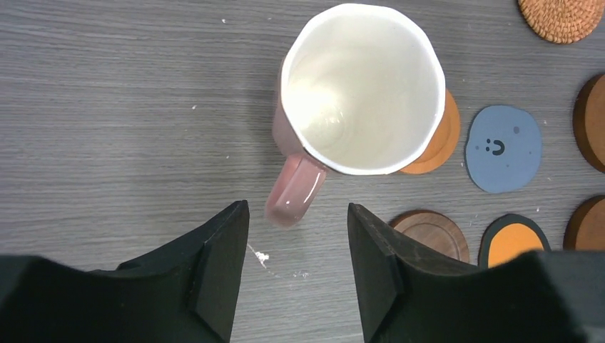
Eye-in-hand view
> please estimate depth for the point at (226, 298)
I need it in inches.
4.3in
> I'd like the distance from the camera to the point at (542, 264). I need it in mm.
34mm
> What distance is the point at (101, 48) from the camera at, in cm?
22.3cm
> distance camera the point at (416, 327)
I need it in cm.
6.3cm
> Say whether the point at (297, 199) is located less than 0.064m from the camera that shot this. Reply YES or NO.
NO
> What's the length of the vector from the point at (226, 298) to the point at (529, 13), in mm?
368mm
